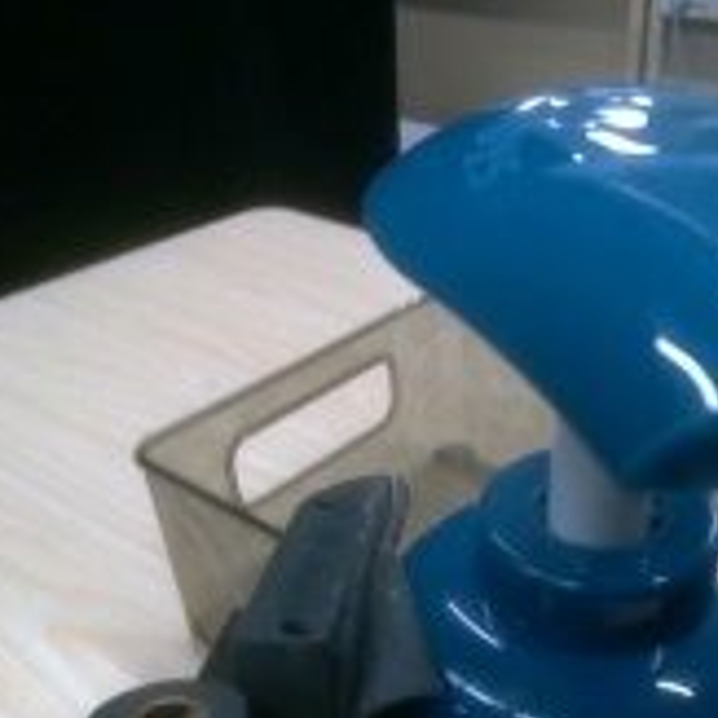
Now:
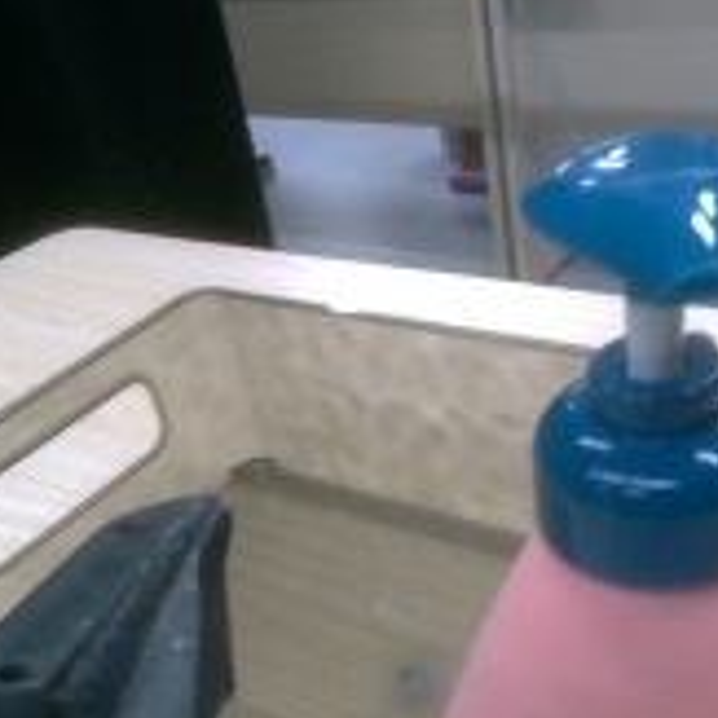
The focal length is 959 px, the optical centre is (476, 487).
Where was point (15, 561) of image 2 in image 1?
[262, 503]
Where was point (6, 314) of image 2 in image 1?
[214, 279]
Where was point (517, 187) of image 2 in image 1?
hidden
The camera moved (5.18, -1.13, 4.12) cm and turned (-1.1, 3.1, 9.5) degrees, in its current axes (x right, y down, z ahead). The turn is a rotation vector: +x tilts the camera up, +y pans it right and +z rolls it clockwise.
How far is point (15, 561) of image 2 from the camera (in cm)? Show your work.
Match in image 1: (262, 503)
Lens distortion: small
Corrected for the turn = (262, 503) rotated by (1.1, -3.1, -9.5) degrees = (211, 525)
Disparity in x = 211 - 15 = 196 px
Pixels from centre = 211 - 476 = -265 px
Depth = (focal length · move right - pixels from centre · move ahead) / disparity = (959 · 5.18 - (-265) · 4.12) / 196 = (4967.62 - (-1091.8)) / 196 = 6059.42 / 196 = 30.9 cm
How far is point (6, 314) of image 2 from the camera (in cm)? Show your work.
Match in image 1: (214, 279)
Lens distortion: small
Corrected for the turn = (214, 279) rotated by (1.1, -3.1, -9.5) degrees = (123, 307)
Disparity in x = 123 - 6 = 117 px
Pixels from centre = 123 - 476 = -353 px
Depth = (focal length · move right - pixels from centre · move ahead) / disparity = (959 · 5.18 - (-353) · 4.12) / 117 = (4967.62 - (-1454.36)) / 117 = 6421.98 / 117 = 54.9 cm
